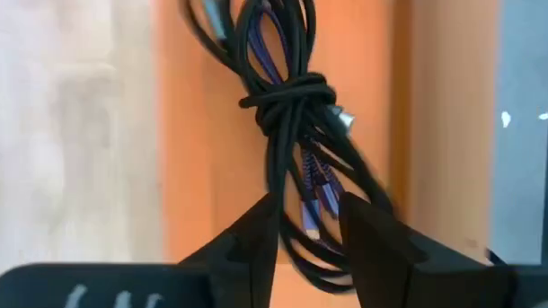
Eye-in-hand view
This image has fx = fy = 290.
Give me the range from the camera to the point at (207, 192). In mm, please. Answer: Maybe 161 millimetres.
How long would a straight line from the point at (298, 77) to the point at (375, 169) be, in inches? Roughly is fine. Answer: ~3 inches
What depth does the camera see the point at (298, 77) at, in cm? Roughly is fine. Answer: Somewhere near 12 centimetres.
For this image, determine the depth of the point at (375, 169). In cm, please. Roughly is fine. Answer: Maybe 17 centimetres.
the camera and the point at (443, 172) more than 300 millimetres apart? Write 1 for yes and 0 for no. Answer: 0
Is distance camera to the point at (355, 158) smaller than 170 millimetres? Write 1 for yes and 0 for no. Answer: 1
